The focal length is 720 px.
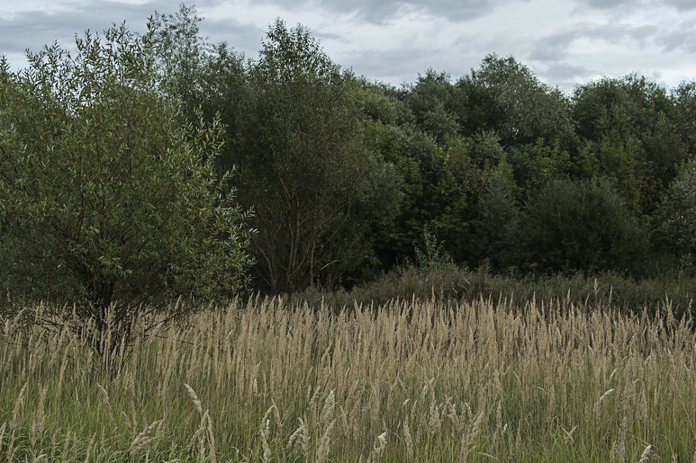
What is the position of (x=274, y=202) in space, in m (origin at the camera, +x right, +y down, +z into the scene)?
(-2.18, -0.84, 21.43)

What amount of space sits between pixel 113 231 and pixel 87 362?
1.46m

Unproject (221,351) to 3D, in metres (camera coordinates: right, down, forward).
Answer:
(-1.38, 1.33, 7.84)

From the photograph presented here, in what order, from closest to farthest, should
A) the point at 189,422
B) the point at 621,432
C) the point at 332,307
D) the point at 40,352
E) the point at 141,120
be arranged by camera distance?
the point at 621,432 → the point at 189,422 → the point at 40,352 → the point at 141,120 → the point at 332,307

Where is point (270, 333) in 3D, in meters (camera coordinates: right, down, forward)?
(-0.81, 1.06, 7.46)

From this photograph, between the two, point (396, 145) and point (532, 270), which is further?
point (396, 145)

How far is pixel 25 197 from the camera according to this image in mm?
6848

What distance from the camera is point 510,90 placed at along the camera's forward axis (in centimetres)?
3677

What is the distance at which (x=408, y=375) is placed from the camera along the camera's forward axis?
571 centimetres

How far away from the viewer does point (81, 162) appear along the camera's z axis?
696cm

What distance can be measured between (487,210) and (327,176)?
339 inches

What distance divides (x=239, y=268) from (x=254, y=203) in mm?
13212

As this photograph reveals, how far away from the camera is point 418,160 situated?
30728 mm

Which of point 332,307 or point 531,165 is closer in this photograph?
point 332,307

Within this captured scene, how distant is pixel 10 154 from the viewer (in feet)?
23.0

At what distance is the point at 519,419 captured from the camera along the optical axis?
16.3ft

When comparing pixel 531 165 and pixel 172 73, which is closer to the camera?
pixel 172 73

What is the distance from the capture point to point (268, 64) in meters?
21.6

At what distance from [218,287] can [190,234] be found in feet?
2.18

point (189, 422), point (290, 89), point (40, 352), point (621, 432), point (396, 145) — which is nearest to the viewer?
point (621, 432)

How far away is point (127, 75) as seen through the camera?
25.2ft

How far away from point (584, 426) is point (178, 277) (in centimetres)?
439

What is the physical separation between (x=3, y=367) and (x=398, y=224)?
22533 millimetres
